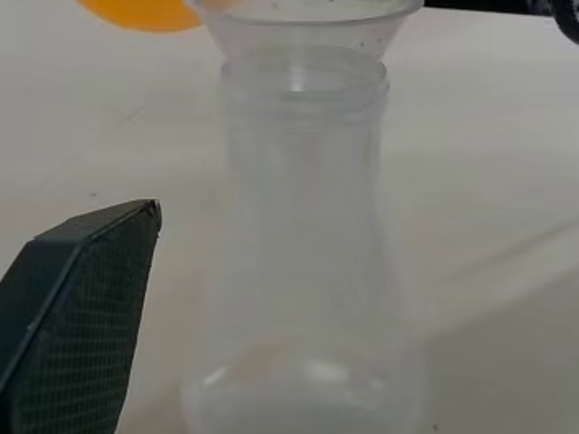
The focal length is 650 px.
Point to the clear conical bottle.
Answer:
[305,314]

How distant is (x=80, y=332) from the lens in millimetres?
72

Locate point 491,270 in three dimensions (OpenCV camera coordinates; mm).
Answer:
(92, 24, 288)

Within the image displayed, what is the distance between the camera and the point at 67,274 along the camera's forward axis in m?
0.071

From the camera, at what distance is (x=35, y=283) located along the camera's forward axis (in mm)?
70

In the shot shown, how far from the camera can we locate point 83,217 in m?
0.096

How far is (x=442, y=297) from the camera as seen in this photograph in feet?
0.887

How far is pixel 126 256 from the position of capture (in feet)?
0.291

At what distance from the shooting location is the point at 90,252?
76 mm

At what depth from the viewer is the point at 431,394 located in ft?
0.751

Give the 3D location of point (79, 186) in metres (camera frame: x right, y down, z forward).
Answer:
(-0.115, -0.017, 0.359)
